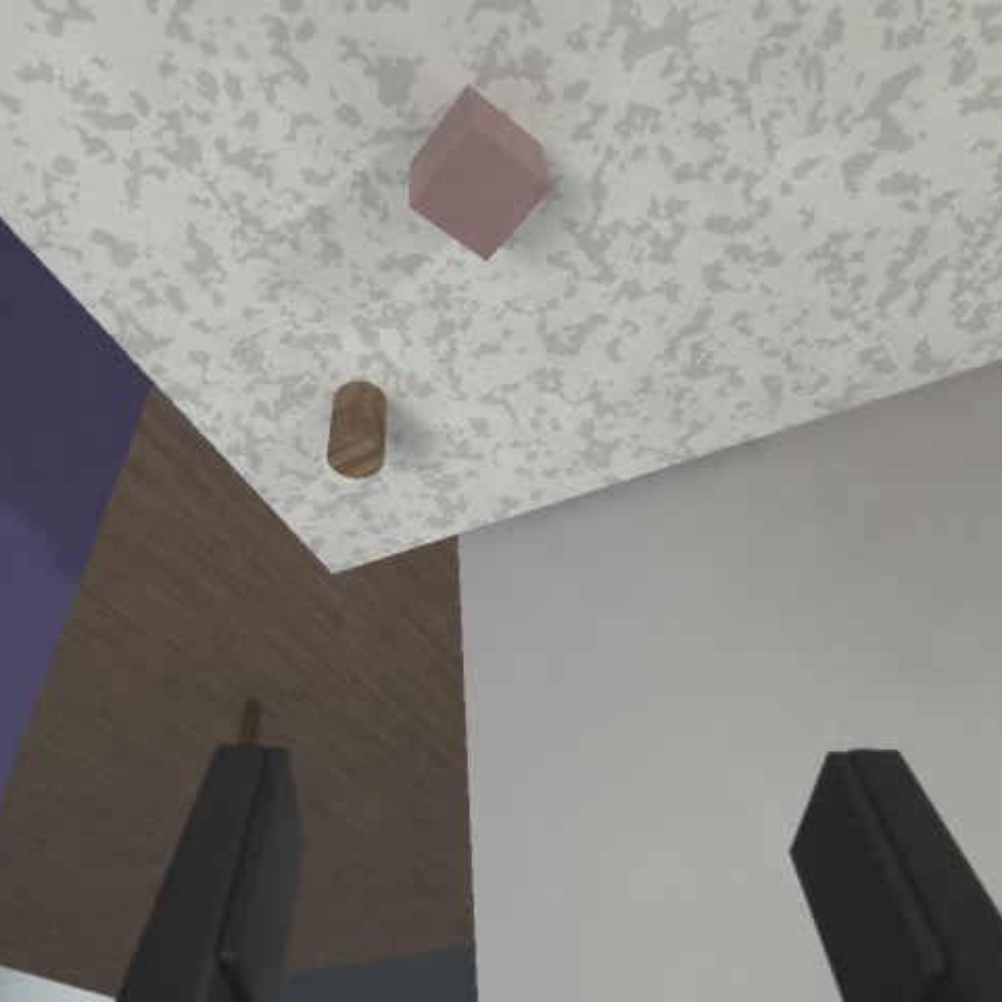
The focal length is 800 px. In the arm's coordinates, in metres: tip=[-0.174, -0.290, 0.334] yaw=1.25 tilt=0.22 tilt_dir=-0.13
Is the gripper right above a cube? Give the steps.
Cube: pixel (476, 174)
Where the gripper would land: (459, 4)
Error right in the picture ≈ 0.005 m
Error up in the picture ≈ -0.051 m
Picture right, in the arm's axes = (cos(yaw), sin(yaw)) = (cos(1.25), sin(1.25)) = (0.315, 0.949)
Picture up, in the arm's axes = (-sin(yaw), cos(yaw)) = (-0.949, 0.315)
Move = error right × picture right + error up × picture up = 0.005 × (0.315, 0.949) + (-0.051) × (-0.949, 0.315) = (0.050, -0.011) m
Target = tip + move = (-0.174, -0.290) + (0.050, -0.011) = (-0.124, -0.301) m
Length of the move = √(0.050² + (-0.011)²) = 0.051 m
Lined up (within 0.02 m)? 0.051 ≥ 0.02, so no
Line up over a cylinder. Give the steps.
Cylinder: pixel (358, 431)
Where the gripper would land: (459, 4)
Error right in the picture ≈ -0.058 m
Error up in the picture ≈ -0.189 m
Picture right, in the arm's axes = (cos(yaw), sin(yaw)) = (cos(1.25), sin(1.25)) = (0.315, 0.949)
Picture up, in the arm's axes = (-sin(yaw), cos(yaw)) = (-0.949, 0.315)
Move = error right × picture right + error up × picture up = -0.058 × (0.315, 0.949) + (-0.189) × (-0.949, 0.315) = (0.161, -0.115) m
Target = tip + move = (-0.174, -0.290) + (0.161, -0.115) = (-0.013, -0.405) m
Length of the move = √(0.161² + (-0.115)²) = 0.198 m
Lined up before the move (within 0.02 m)? 0.198 ≥ 0.02, so no
